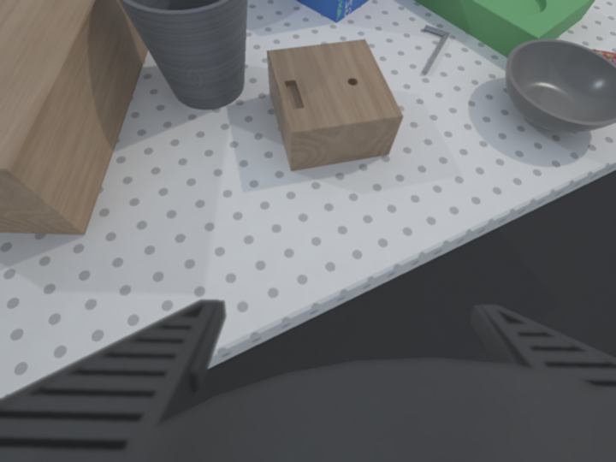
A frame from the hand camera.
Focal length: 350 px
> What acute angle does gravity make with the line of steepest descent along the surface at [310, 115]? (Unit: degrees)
90
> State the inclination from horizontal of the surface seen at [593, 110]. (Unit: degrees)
45
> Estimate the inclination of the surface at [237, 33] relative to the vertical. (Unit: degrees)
9
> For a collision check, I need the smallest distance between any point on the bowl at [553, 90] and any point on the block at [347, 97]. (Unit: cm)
9.1
